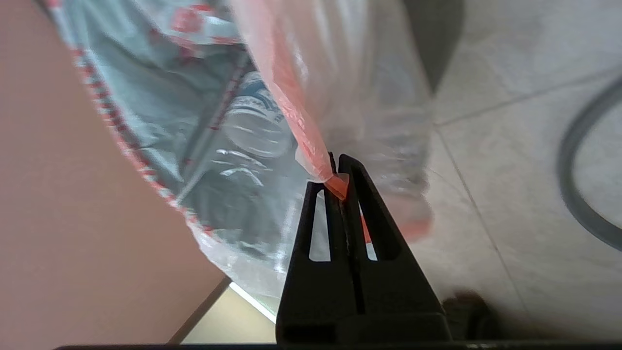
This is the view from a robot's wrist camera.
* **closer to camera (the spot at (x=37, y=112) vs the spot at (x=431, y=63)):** The spot at (x=431, y=63).
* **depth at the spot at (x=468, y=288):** 53.9 cm.
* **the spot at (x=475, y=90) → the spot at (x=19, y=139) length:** 77.1 cm.
